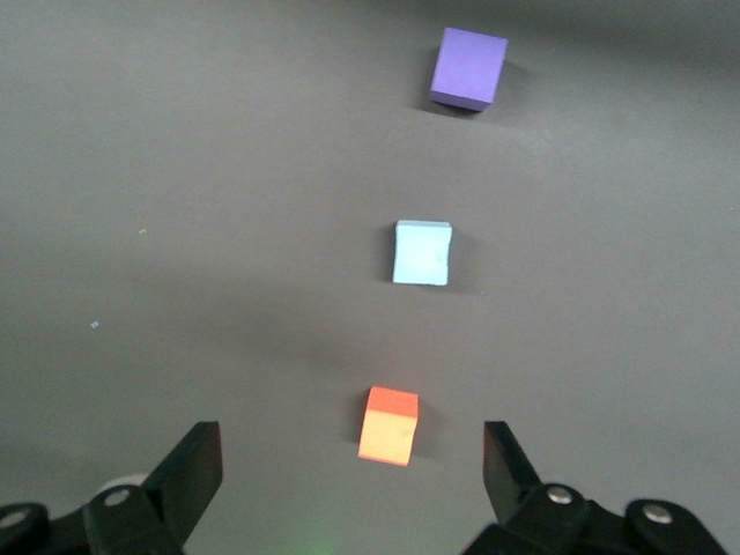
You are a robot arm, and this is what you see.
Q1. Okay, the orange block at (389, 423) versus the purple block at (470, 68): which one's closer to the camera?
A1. the purple block

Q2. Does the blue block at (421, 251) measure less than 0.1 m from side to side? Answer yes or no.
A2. yes

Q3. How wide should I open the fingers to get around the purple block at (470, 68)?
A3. 0.062 m

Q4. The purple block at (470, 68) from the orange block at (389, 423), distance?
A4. 0.393 m

